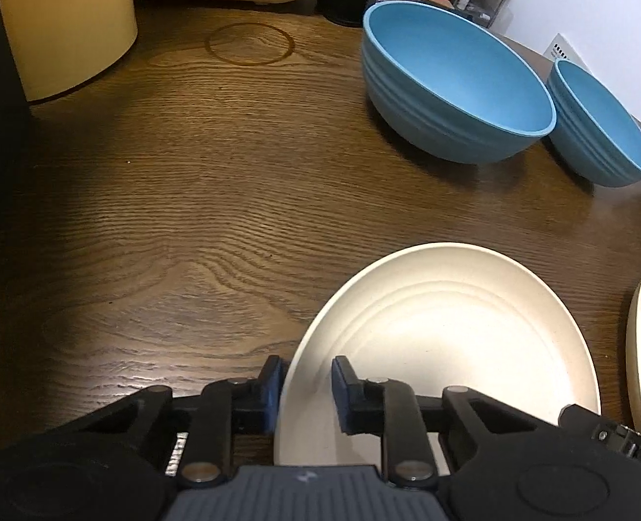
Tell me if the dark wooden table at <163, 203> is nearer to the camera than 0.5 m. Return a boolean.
true
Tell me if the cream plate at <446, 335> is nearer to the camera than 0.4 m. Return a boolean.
true
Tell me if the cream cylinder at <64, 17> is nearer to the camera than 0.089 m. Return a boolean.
false
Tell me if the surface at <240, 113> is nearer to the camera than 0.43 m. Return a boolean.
true
